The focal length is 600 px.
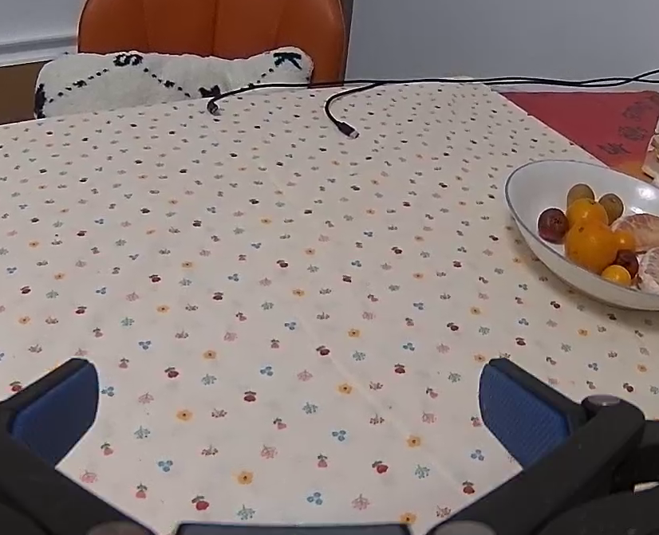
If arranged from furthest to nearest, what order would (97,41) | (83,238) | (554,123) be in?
(97,41) > (554,123) > (83,238)

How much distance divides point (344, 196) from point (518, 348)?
20.6 centimetres

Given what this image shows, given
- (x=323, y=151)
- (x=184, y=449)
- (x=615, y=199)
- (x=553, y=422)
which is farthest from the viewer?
(x=323, y=151)

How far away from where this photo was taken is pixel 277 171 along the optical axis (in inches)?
20.92

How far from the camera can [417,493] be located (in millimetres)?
279

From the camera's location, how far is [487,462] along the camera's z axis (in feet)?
0.973

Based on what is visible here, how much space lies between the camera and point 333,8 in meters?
0.967

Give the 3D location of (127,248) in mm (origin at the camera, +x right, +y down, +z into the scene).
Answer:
(-146, -13, 414)

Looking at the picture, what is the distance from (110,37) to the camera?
37.10 inches

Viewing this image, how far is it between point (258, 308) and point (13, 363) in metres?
0.158

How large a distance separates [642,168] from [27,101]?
160.5cm

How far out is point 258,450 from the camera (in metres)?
0.290

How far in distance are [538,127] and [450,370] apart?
0.459 metres

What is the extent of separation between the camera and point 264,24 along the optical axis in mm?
1016

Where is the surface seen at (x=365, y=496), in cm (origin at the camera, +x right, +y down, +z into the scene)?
(1.9, 11.2, 27.5)

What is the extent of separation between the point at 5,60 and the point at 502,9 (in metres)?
1.395

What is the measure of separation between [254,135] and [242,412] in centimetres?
35.7

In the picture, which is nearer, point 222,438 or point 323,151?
point 222,438

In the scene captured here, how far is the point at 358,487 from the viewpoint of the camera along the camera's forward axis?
0.913ft

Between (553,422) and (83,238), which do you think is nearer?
(553,422)

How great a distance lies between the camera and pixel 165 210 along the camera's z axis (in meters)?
0.460

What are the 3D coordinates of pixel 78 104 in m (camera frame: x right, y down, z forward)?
(-0.408, -0.263, 0.880)

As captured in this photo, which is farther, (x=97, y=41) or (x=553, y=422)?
(x=97, y=41)
